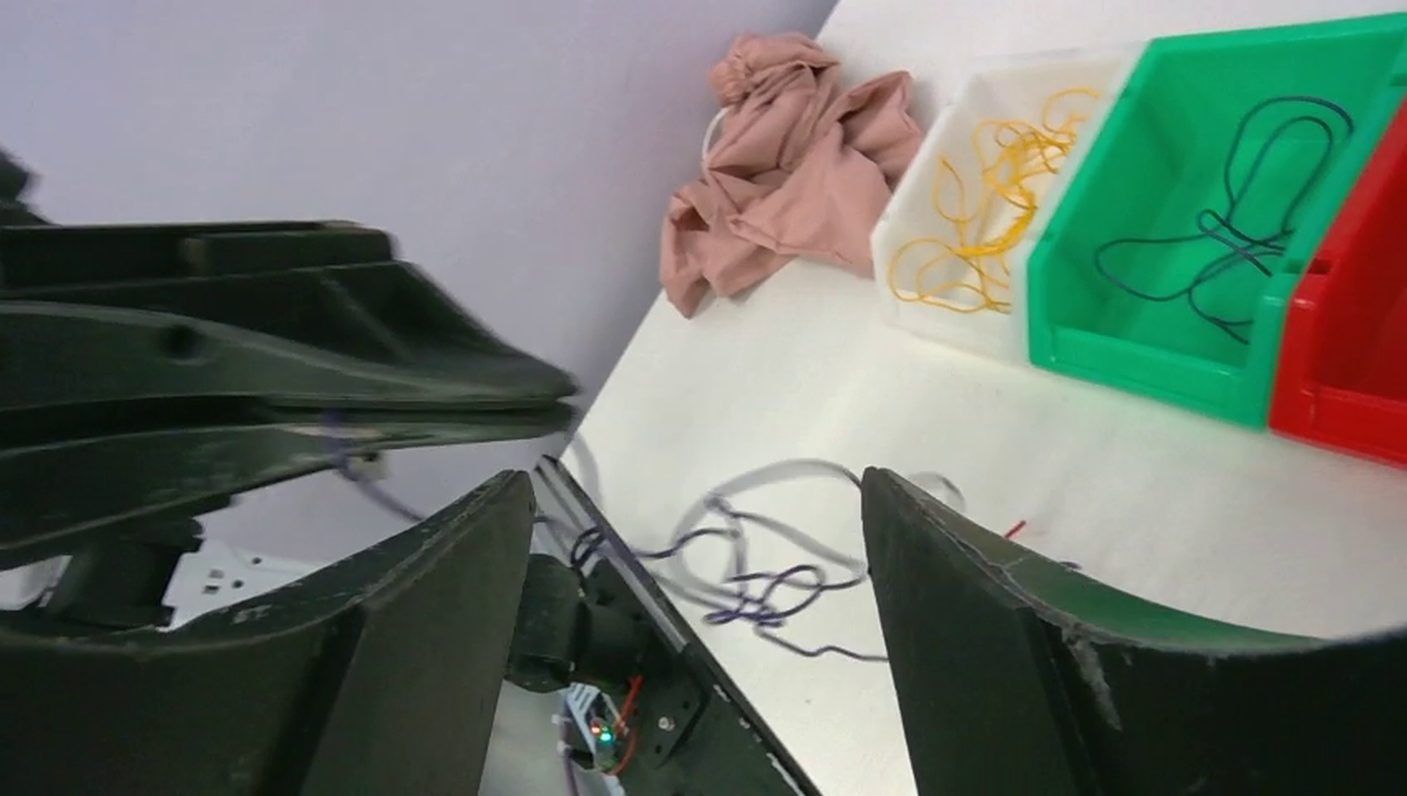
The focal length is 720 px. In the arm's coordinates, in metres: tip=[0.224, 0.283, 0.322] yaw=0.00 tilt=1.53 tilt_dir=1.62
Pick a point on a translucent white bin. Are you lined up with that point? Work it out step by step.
Translucent white bin: pixel (1009, 87)
Going straight down, the gripper lands at: (1166, 714)
Gap right in the image ≈ 0.055 m (as if seen from straight overhead; perspective puts the point's pixel left of the landing spot)
Gap up in the image ≈ 0.355 m
Image right, in the arm's axes = (cos(yaw), sin(yaw)) = (cos(0.00), sin(0.00)) = (1.000, 0.000)
Image up, in the arm's axes = (-sin(yaw), cos(yaw)) = (0.000, 1.000)
Move = gap right × image right + gap up × image up = 0.055 × (1.000, 0.000) + 0.355 × (0.000, 1.000) = (0.055, 0.355) m
Target = tip + move = (0.224, 0.283) + (0.055, 0.355) = (0.279, 0.638) m
Length of the move = √(0.055² + 0.355²) = 0.359 m
Lined up (within 0.02 m)? 0.359 ≥ 0.02, so no
